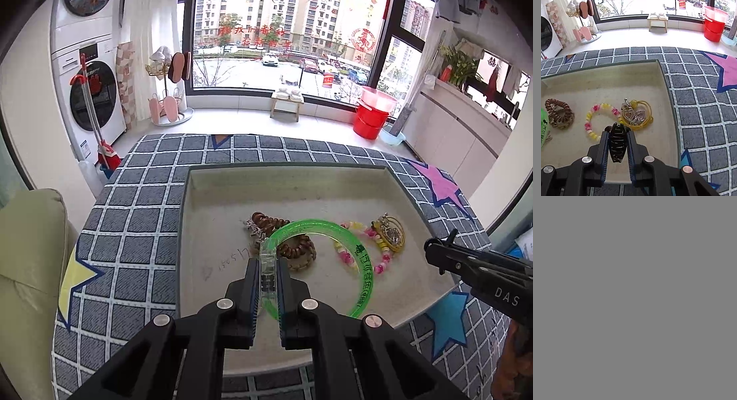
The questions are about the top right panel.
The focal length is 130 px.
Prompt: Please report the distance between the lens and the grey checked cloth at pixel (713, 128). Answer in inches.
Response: 7.3 inches

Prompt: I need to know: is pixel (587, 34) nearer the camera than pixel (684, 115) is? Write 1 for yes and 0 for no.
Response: 0

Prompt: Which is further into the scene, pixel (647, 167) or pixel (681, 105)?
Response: pixel (681, 105)

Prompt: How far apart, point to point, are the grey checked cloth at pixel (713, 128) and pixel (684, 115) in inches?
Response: 2.3 inches

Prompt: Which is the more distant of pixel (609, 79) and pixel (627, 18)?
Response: pixel (627, 18)

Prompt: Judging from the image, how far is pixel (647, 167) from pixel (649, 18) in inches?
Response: 68.2 inches

